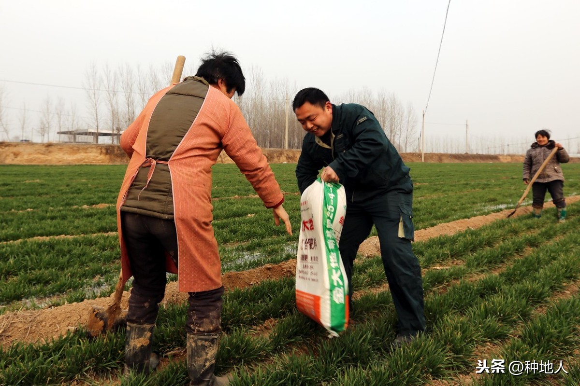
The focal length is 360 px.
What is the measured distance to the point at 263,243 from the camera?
19.0 ft

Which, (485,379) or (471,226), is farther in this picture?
(471,226)

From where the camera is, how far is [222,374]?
2.20 m

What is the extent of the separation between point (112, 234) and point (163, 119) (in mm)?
4599

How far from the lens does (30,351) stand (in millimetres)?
2270

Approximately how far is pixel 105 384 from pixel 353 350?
150 cm

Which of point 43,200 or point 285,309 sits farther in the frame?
point 43,200

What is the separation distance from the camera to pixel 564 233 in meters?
6.54

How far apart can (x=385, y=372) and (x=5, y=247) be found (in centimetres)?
510

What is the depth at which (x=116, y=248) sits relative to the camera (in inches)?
203

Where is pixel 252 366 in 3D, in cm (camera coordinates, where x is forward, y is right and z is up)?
(230, -24, -111)

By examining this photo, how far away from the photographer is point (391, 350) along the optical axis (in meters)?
2.40

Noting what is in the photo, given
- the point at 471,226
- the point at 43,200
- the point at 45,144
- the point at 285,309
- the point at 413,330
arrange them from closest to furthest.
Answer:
1. the point at 413,330
2. the point at 285,309
3. the point at 471,226
4. the point at 43,200
5. the point at 45,144

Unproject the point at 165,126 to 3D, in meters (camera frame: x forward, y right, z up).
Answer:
(1.91, -0.66, 0.35)

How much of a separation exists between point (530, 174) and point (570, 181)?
14811 millimetres

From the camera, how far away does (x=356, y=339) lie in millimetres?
2430

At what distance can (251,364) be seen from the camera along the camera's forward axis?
232 centimetres

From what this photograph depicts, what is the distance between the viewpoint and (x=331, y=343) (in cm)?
244

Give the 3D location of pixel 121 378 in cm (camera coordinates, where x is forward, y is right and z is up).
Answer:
(195, -92, -101)

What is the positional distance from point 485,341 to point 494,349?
3.8 inches

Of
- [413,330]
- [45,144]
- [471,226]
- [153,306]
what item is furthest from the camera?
[45,144]

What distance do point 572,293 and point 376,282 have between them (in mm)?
1955

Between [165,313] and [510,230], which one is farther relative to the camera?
[510,230]
